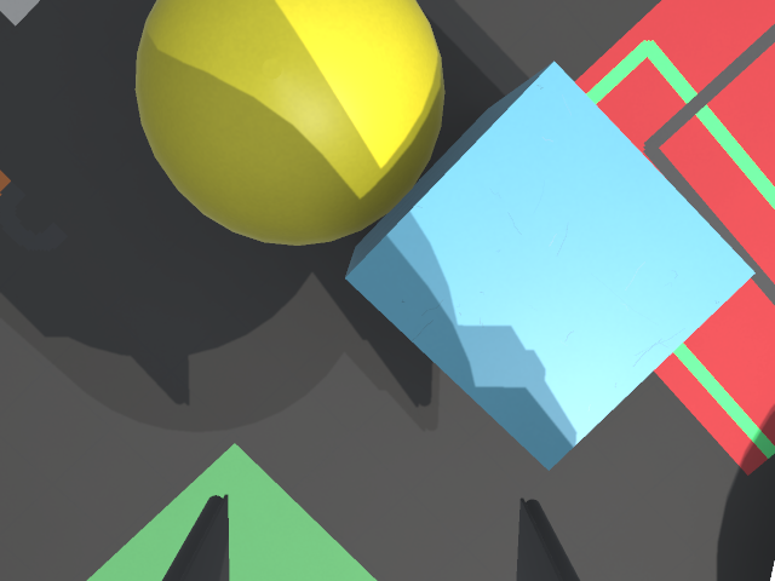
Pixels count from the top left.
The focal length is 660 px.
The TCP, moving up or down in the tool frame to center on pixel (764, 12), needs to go 4.2 inches up.
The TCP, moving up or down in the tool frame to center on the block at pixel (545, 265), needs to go 2.1 inches up.
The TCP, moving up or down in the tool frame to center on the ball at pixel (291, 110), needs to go 3.0 inches up.
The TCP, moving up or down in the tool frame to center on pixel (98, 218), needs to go 2.3 inches up.
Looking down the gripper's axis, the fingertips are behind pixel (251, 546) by 1.8 inches.
